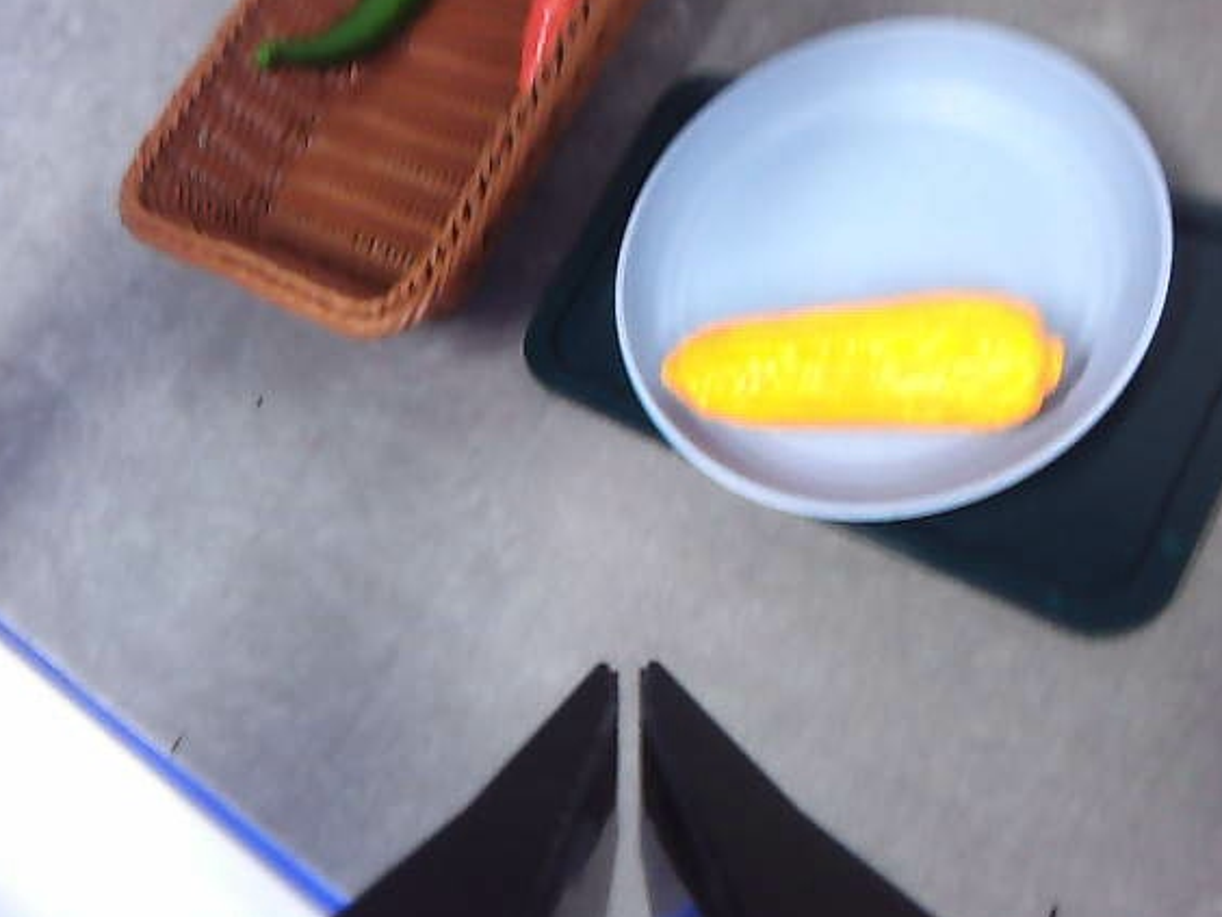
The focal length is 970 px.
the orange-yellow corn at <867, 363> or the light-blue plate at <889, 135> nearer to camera The orange-yellow corn.
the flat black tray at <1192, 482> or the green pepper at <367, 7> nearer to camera The flat black tray.
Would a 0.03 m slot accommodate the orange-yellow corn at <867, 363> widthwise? Nope.
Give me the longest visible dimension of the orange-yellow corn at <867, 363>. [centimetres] Around 14 cm.
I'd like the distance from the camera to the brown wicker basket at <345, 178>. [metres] Around 0.49 m.
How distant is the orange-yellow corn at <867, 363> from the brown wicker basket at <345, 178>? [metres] Around 0.29 m.
